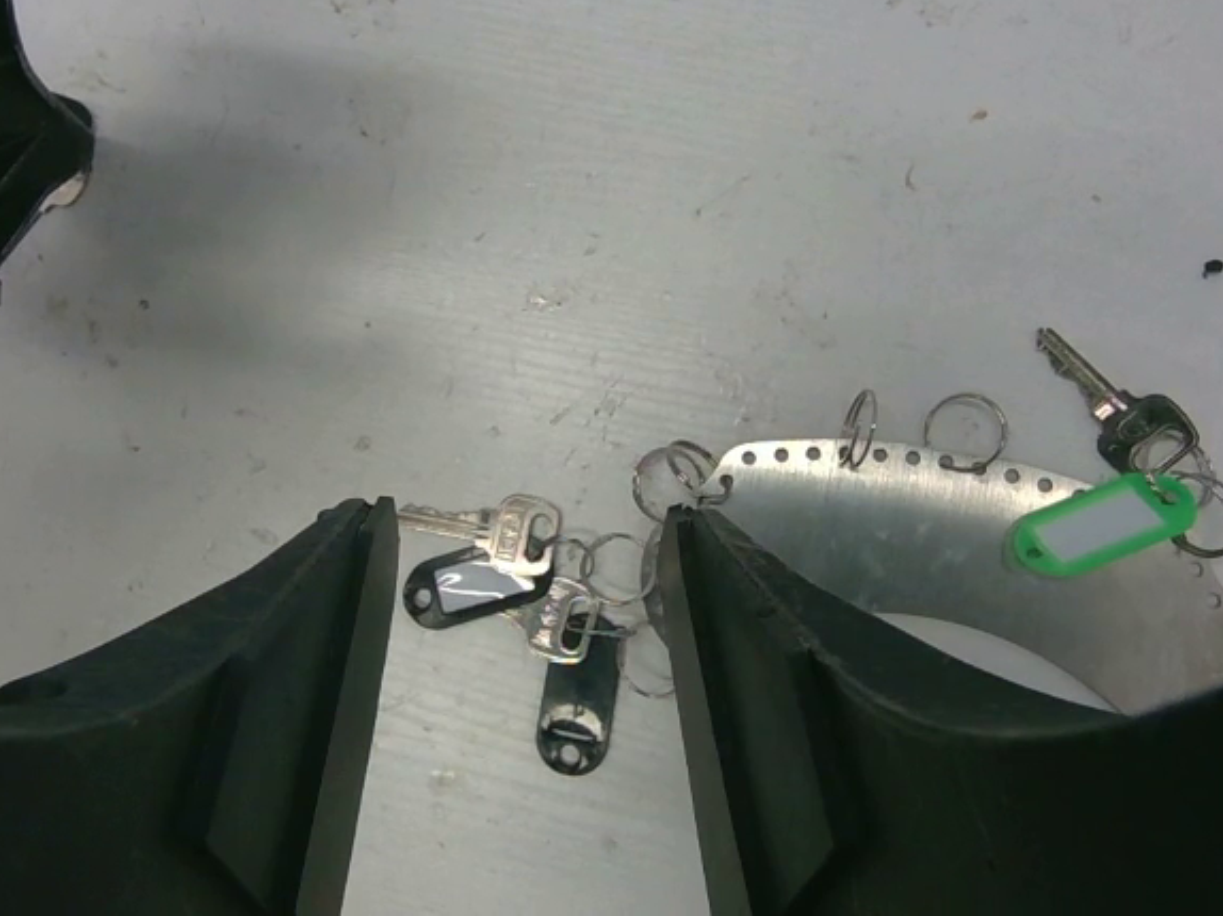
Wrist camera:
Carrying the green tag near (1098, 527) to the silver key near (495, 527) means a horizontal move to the left in the frame.
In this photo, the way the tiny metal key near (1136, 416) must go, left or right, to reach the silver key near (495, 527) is left.
